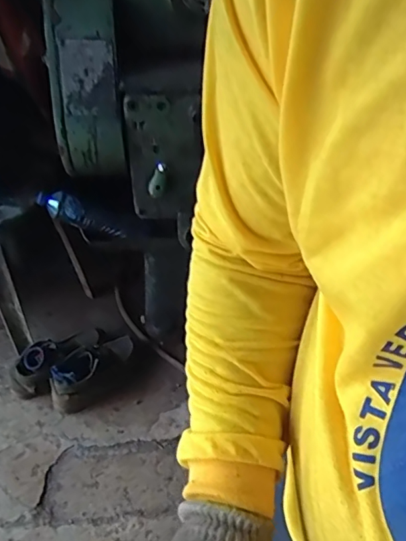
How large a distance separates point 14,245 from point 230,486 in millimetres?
1169

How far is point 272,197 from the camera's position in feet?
0.973

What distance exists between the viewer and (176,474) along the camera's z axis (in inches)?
48.27

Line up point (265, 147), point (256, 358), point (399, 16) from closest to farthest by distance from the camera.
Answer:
point (399, 16) → point (265, 147) → point (256, 358)

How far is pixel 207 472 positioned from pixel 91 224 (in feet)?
3.397

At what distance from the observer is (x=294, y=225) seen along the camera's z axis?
256 millimetres

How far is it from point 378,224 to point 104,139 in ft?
2.979

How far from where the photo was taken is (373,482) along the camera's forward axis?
0.803 feet

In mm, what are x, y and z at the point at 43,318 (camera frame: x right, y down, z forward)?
(-480, 150, 1565)

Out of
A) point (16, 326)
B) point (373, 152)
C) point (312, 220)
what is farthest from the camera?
point (16, 326)

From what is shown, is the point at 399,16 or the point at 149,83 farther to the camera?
the point at 149,83

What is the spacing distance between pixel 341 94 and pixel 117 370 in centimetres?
130.1

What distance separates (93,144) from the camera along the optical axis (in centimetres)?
104.6

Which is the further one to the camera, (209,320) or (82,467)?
(82,467)

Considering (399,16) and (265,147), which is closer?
(399,16)

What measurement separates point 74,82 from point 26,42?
57.6cm

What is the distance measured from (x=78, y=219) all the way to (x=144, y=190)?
0.240m

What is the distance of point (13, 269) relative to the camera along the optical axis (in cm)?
139.6

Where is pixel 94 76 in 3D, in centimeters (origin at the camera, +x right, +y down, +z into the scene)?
(-20.3, -36.5, 101.3)

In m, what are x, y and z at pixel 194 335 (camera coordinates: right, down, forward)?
(-0.006, 0.048, 0.366)

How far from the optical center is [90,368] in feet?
4.383

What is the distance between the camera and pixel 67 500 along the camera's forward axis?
46.87 inches

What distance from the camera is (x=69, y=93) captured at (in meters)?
1.021
